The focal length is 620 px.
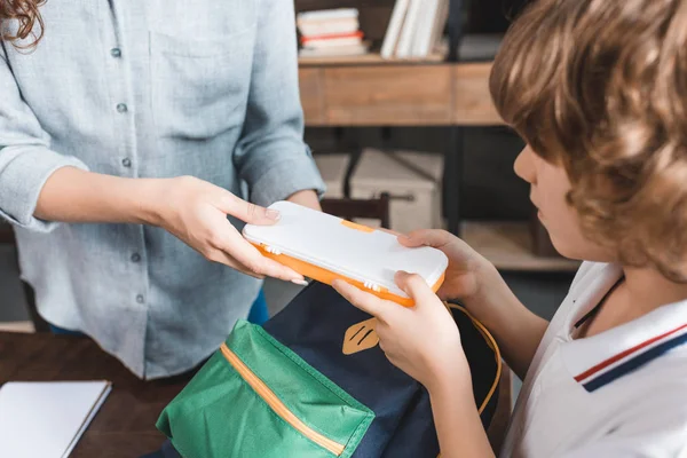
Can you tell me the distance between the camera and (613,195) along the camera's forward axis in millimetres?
532

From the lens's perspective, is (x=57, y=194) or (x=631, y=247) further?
(x=57, y=194)

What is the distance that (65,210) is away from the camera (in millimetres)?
901

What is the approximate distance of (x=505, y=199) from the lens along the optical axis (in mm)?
2832

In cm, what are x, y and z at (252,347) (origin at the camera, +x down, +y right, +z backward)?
(14, -11, -75)

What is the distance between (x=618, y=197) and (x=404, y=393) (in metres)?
0.30

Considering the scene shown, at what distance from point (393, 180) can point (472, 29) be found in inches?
27.0

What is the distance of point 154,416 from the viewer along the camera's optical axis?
2.95 ft

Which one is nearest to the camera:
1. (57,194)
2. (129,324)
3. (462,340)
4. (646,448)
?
(646,448)

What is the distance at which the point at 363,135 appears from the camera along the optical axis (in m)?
2.88

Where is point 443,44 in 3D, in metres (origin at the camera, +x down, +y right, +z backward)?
(-0.66, 0.36, -2.21)

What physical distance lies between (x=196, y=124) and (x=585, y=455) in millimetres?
751

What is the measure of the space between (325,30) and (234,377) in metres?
1.69

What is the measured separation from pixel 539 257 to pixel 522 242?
0.13 metres

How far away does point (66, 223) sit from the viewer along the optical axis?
1.06m

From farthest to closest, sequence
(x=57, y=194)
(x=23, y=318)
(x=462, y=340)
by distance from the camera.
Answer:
(x=23, y=318)
(x=57, y=194)
(x=462, y=340)

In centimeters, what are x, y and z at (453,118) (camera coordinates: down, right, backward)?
(-38, 38, -212)

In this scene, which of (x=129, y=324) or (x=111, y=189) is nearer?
(x=111, y=189)

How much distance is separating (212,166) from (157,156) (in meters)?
0.10

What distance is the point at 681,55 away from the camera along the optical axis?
46 cm

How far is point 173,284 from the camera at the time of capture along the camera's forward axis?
1.10m

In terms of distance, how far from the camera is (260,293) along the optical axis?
128cm

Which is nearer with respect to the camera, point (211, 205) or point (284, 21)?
point (211, 205)
